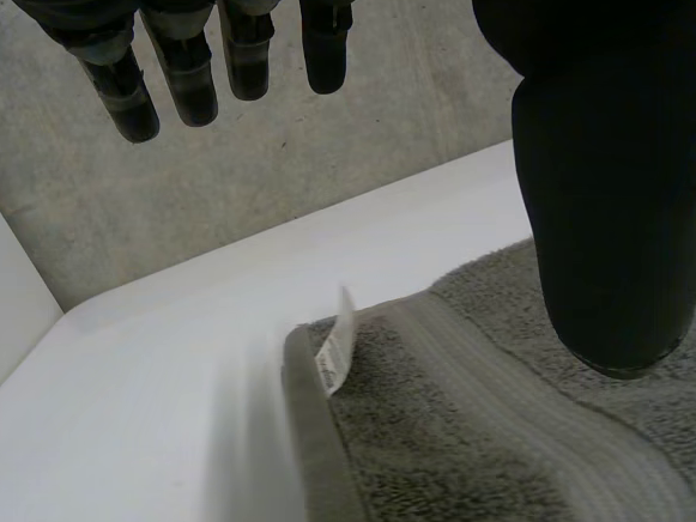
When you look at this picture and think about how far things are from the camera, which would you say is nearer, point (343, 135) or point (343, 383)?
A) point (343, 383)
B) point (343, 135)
A) point (343, 383)
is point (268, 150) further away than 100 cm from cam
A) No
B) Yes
A) No
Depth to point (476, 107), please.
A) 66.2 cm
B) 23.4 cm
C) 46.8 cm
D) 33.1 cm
A) 66.2 cm
